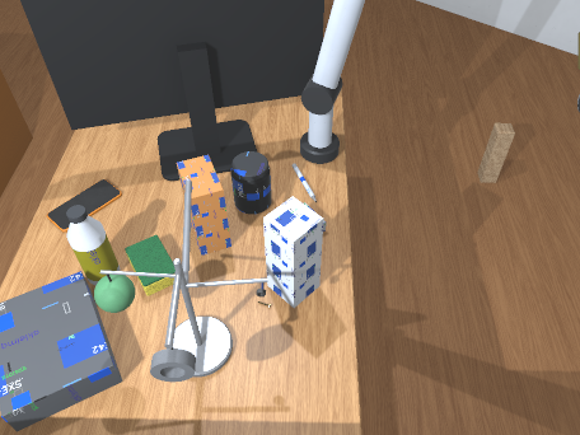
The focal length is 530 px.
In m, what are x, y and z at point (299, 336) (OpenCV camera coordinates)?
(0.017, 0.205, 0.922)

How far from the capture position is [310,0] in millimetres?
1022

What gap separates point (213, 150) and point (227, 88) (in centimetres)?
15.3

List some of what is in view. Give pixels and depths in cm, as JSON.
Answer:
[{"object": "box", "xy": [206, 204], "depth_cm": 94.1}, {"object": "ball", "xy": [115, 293], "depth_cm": 75.0}, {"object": "phone", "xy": [87, 197], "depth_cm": 113.2}]

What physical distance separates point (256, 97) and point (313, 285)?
0.448 m

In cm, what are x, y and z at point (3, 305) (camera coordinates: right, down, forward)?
(-47.7, 14.7, 89.8)

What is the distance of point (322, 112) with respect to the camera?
3.611 ft

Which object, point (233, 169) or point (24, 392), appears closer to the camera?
point (24, 392)

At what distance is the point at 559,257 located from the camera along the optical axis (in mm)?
1925

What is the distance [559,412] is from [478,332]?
1.036 feet

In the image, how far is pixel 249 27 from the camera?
1033 mm

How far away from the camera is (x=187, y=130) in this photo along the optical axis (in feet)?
4.180

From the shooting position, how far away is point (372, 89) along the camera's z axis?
8.580 ft

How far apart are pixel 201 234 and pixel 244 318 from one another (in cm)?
17.6

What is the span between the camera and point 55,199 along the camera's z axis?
1141 mm

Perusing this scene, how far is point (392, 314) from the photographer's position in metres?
1.775
